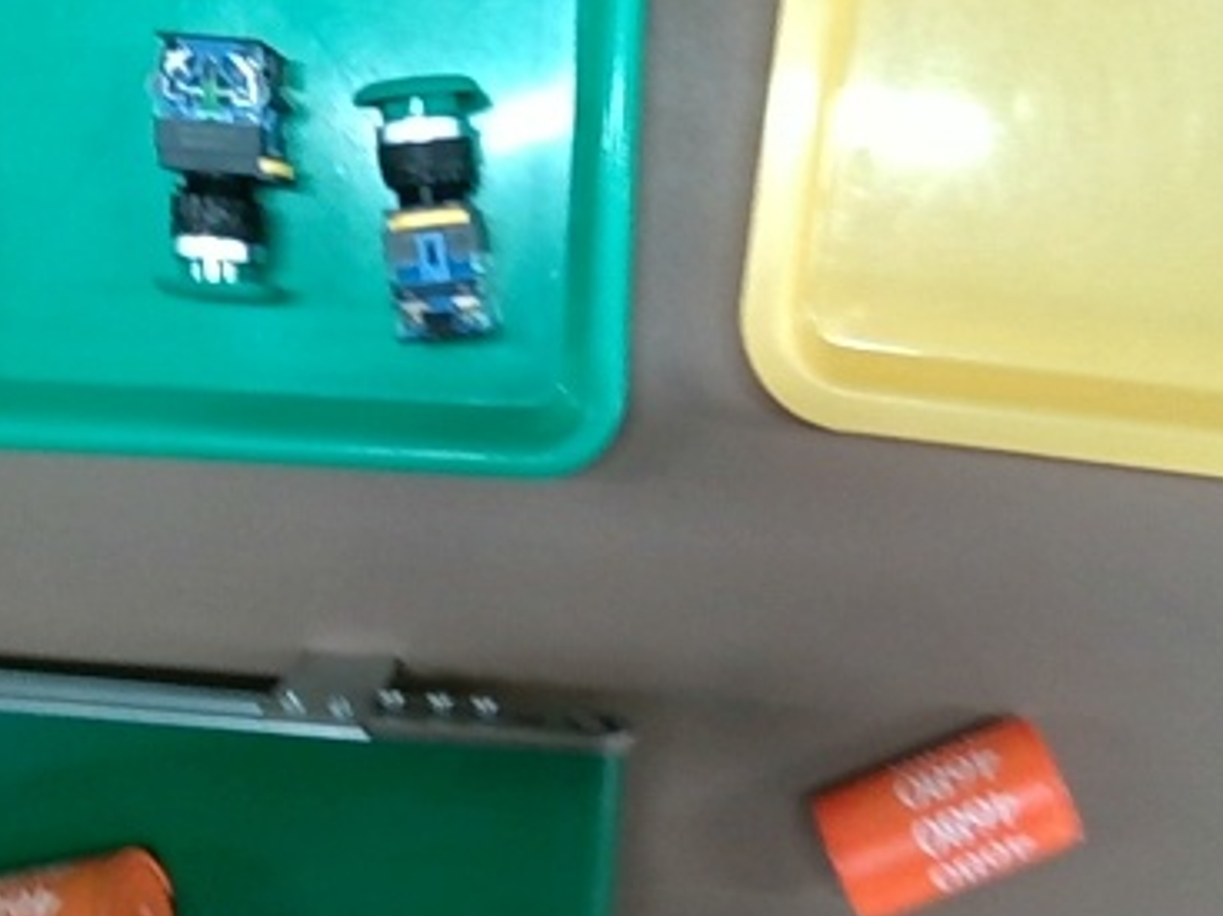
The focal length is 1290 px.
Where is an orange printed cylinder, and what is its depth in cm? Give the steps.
Position in the image: (948, 821)
Endpoints: (830, 868), (1060, 771)
Size in the image = sqrt((1060 - 830)^2 + (868 - 771)^2) = 250 px
Real size: about 8.4 cm
Distance = focal length * real size / size in the image = 1290 * 8.4 / 250 = 43.3 cm
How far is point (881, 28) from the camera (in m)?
0.400
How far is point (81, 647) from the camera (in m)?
0.462
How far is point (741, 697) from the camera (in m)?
0.459
